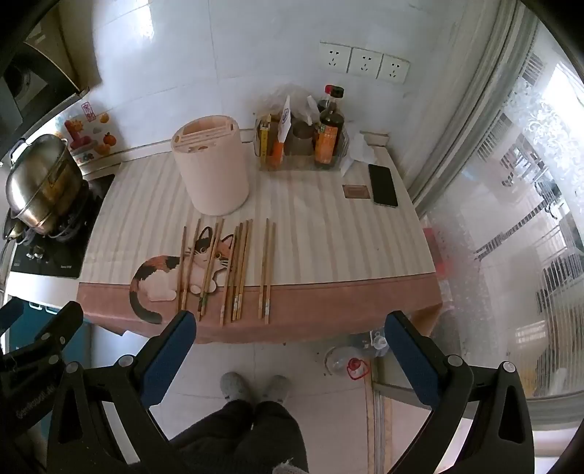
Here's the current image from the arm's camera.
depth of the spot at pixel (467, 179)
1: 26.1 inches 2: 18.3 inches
2

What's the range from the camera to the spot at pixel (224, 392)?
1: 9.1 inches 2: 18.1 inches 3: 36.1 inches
3

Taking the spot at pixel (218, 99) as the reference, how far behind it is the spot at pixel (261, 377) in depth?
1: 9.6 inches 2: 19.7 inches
2

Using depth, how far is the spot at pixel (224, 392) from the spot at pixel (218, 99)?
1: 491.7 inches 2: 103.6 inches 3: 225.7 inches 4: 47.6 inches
4

